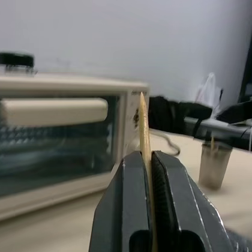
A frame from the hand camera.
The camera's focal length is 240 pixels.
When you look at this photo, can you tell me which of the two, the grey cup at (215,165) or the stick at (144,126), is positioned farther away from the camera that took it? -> The grey cup.
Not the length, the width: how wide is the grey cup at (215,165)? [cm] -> 5.2 cm.
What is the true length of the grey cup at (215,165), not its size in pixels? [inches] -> 3.8 in.
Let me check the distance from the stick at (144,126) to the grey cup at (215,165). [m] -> 0.400 m.
